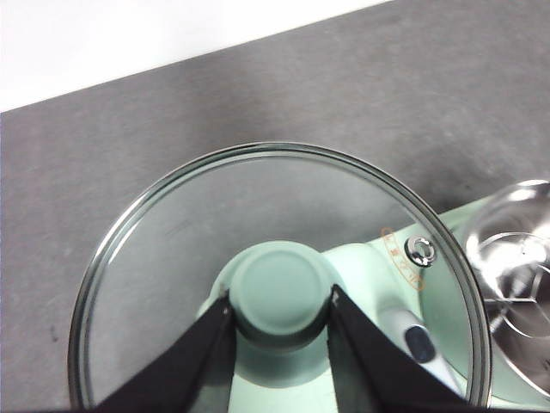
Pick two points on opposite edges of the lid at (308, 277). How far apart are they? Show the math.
Real size ≈ 15.6 cm
Edges: (84, 277), (473, 277)
Size in pixels = 473 − 84 = 389 px
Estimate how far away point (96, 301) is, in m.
0.156
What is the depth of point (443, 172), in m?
0.450
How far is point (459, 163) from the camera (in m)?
0.455
